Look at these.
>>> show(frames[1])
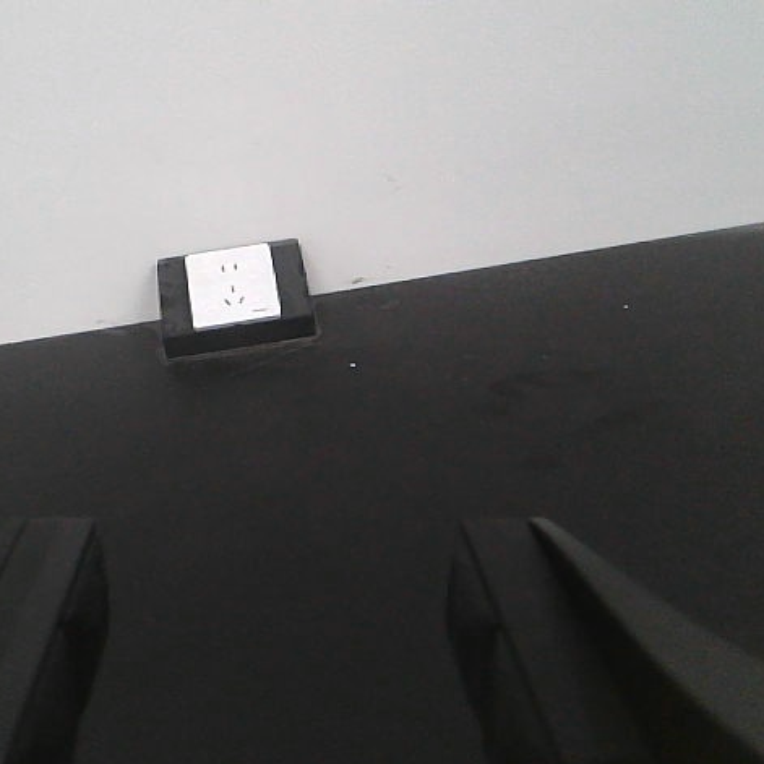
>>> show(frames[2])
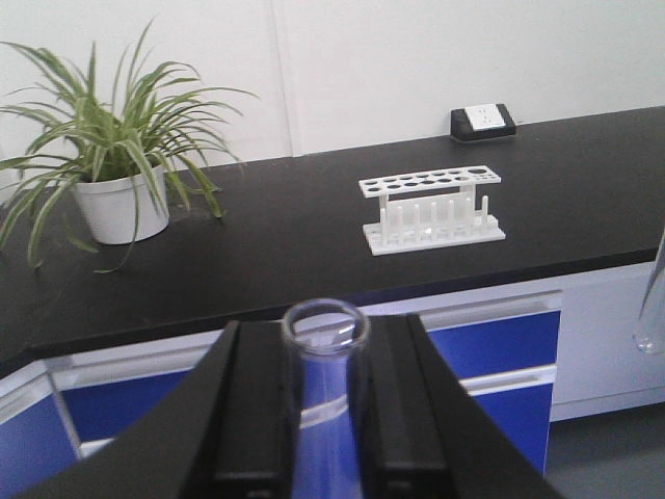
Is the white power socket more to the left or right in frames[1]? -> left
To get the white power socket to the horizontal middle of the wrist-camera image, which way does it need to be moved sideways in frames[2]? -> left
